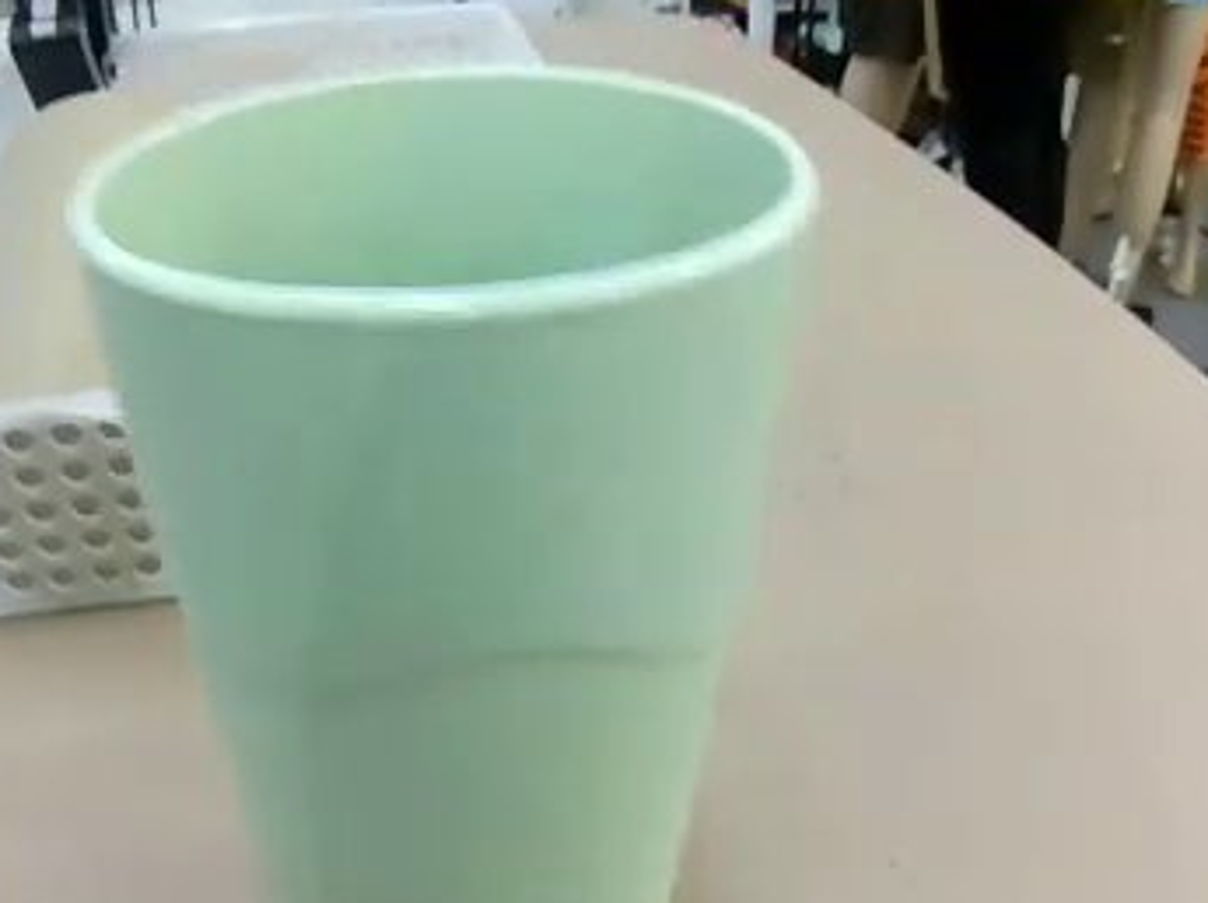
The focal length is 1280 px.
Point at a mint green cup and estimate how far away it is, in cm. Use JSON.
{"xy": [449, 323], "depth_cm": 10.9}
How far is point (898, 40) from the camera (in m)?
1.954
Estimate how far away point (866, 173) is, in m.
0.588
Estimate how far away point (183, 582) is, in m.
0.149
